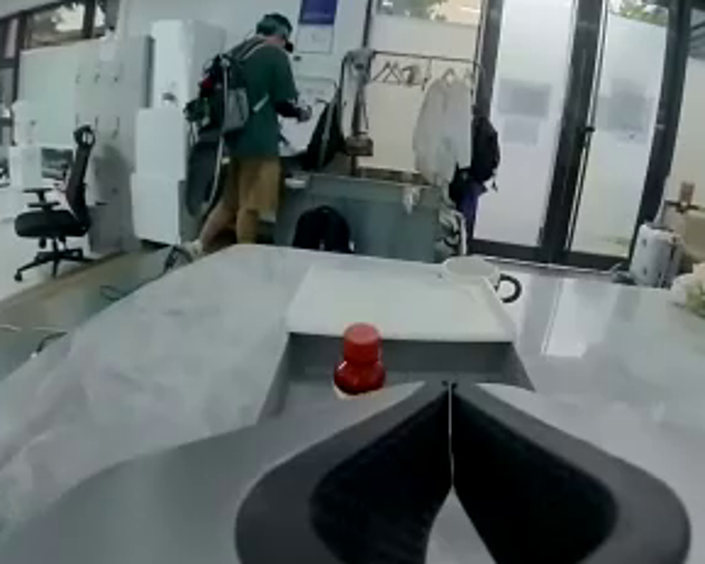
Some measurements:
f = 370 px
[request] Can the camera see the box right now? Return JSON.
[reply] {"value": true}
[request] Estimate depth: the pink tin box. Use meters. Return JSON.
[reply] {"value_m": null}
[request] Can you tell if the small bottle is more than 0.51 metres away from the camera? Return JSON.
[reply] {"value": false}
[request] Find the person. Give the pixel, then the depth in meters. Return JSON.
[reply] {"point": [257, 130], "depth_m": 1.9}
